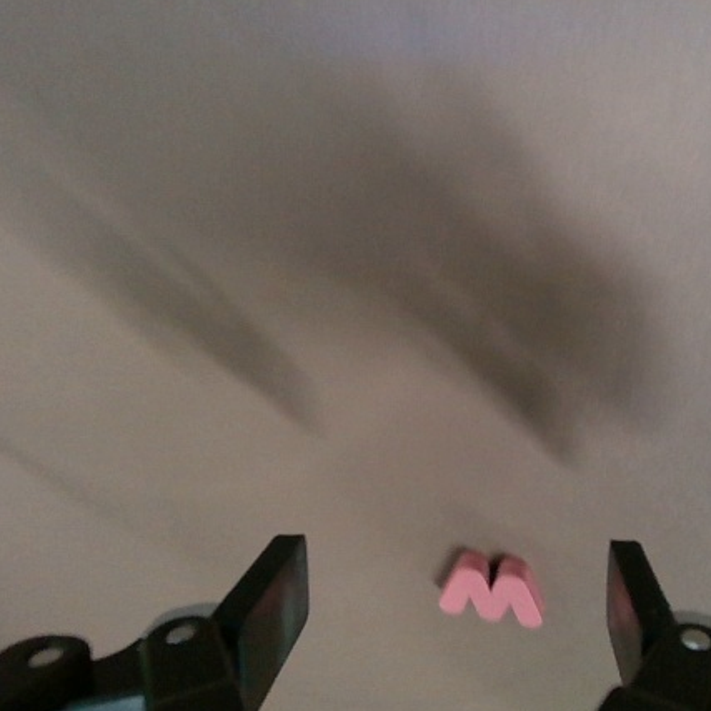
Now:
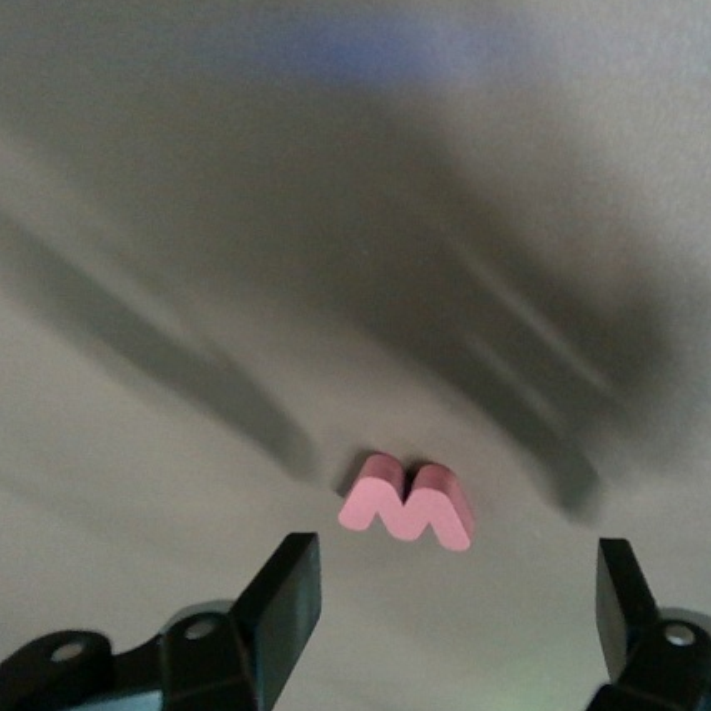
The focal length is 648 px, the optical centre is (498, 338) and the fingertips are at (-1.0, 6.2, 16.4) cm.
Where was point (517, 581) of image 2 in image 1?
[580, 653]
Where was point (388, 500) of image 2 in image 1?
[478, 587]
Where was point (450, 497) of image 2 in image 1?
[526, 583]
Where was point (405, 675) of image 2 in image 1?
out of view
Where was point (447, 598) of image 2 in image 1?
[524, 670]
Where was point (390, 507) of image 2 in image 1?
[480, 592]
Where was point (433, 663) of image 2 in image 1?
out of view
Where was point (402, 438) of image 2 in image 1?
[488, 538]
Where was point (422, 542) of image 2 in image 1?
[504, 621]
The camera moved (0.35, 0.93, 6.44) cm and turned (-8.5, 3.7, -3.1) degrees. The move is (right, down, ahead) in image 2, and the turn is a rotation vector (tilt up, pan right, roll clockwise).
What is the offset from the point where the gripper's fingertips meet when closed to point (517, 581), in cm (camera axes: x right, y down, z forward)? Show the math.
Match in image 1: (580, 653)
Lens distortion: small
With the camera's turn undone = (580, 653) rotated by (8.5, -3.7, 3.1) degrees = (521, 543)
Shift in y = 543 - 581 = -38 px
Pixels from centre = 543 - 338 = 205 px
Depth = (focal length · move down - pixels from centre · move ahead) / shift = (648 · 0.93 - 205 · 6.44) / (-38) = (602.64 - 1320.2) / (-38) = -717.56 / (-38) = 18.9 cm
Right of the camera = (x - centre x) · depth / focal length = (517 - 498) · 18.9 / 648 = 0.6 cm
Down from the camera = (y - centre y) · depth / focal length = (581 - 338) · 18.9 / 648 = 7.1 cm
Offset = (right, down, depth) - fingertips = (0.6, 7.1, 18.9) - (-1.0, 6.2, 16.4) = (1.6, 0.9, 2.5) cm
Between the fingers? no
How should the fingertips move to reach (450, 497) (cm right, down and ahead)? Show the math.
Match in image 1: (526, 583)
Lens distortion: small
With the camera's turn undone = (526, 583) rotated by (8.5, -3.7, 3.1) degrees = (474, 478)
Shift in x = 474 - 450 = 24 px
Pixels from centre = 474 - 498 = -24 px
Depth = (focal length · move right - pixels from centre · move ahead) / shift = (648 · 0.35 - (-24) · 6.44) / 24 = (226.8 - (-154.56)) / 24 = 381.36 / 24 = 15.9 cm
Right of the camera = (x - centre x) · depth / focal length = (450 - 498) · 15.9 / 648 = -1.2 cm
Down from the camera = (y - centre y) · depth / focal length = (497 - 338) · 15.9 / 648 = 3.9 cm
Offset = (right, down, depth) - fingertips = (-1.2, 3.9, 15.9) - (-1.0, 6.2, 16.4) = (-0.2, -2.3, -0.5) cm
Between the fingers? no
